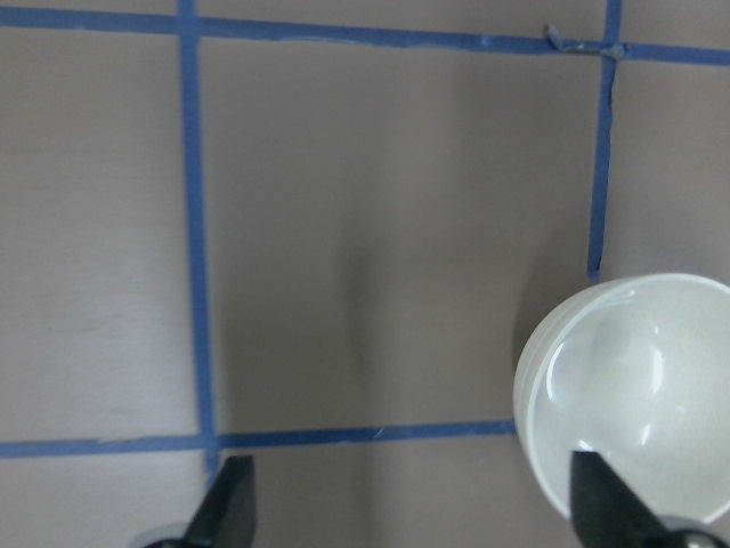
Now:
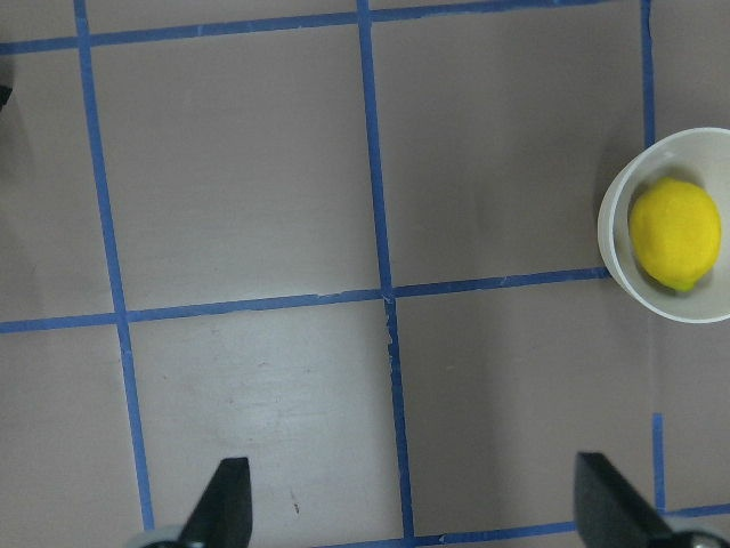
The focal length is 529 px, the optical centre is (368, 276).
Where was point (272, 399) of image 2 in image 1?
out of view
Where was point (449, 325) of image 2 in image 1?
[298, 491]
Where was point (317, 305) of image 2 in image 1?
[97, 455]
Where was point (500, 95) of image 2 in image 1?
[396, 171]
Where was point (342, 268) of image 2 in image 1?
[140, 404]
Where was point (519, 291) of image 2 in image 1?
[401, 447]
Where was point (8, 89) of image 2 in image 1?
out of view
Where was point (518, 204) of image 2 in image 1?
[409, 328]
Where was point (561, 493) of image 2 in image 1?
out of view
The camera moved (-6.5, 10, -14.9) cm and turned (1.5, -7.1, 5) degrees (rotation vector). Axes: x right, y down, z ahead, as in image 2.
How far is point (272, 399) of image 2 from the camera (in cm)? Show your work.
In image 1: out of view, so can't triangulate
Depth: about 48.4 cm
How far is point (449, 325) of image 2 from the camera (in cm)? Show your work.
In image 1: (298, 491)
Lens distortion: small
Without the rotation = (298, 491) rotated by (-1.5, 7.1, -5) degrees = (383, 508)
Disparity in y = 508 - 325 = 183 px
Pixels from centre = 508 - 276 = 232 px
Depth = (focal length * move down - pixels from centre * move ahead) / disparity = (529 * 10 - 232 * (-14.9)) / 183 = (5290 - (-3456.8)) / 183 = 8746.8 / 183 = 47.8 cm
